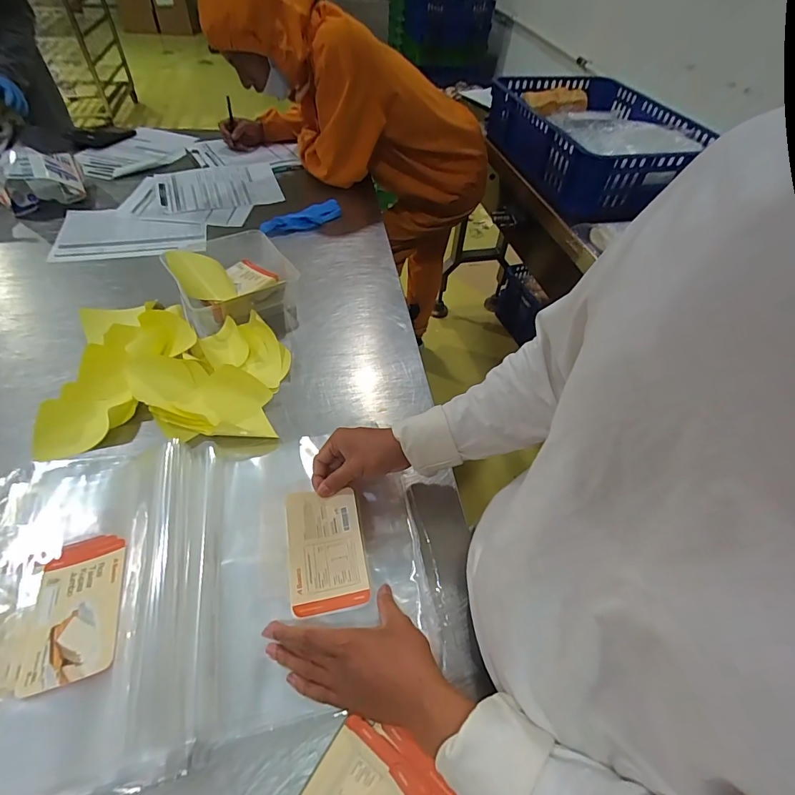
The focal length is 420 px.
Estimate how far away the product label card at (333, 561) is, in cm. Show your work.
Opposite edges: (313, 491), (330, 613)
Actual size ≈ 13.8 cm
Size in pixels = √((330 - 313)² + (613 - 491)²) = 123 px
Distance from the camera = focal length · actual size / size in pixels = 420 · 13.8 / 123 = 47.1 cm
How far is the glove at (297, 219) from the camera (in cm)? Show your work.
Opposite edges: (264, 233), (341, 208)
Actual size ≈ 18.8 cm
Size in pixels = √((341 - 264)² + (233 - 208)²) = 81 px
Distance from the camera = focal length · actual size / size in pixels = 420 · 18.8 / 81 = 97.5 cm
